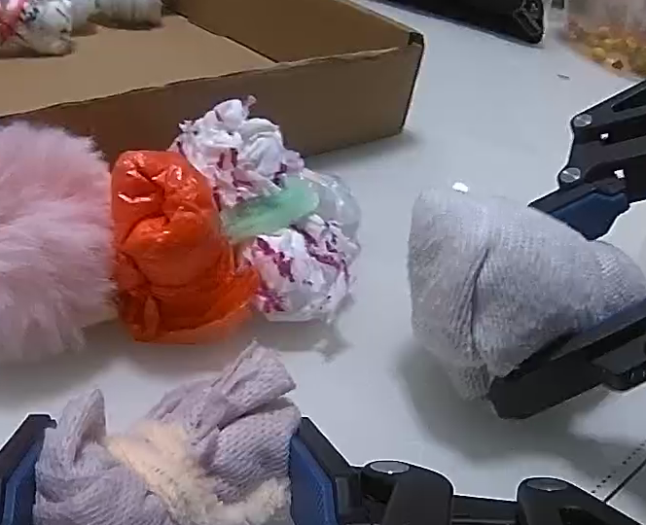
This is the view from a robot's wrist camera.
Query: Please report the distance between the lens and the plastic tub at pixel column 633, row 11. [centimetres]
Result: Estimated at 51.2 cm.
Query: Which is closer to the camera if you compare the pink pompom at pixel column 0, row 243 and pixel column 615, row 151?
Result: The pink pompom at pixel column 0, row 243 is the nearer one.
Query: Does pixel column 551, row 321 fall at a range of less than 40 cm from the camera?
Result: yes
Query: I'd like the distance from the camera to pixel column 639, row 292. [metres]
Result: Estimated at 0.184 m.
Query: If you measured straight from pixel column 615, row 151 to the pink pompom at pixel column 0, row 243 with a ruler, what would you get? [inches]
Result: That's roughly 7.2 in.
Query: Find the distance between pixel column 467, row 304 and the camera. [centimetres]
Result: About 17.6 cm.
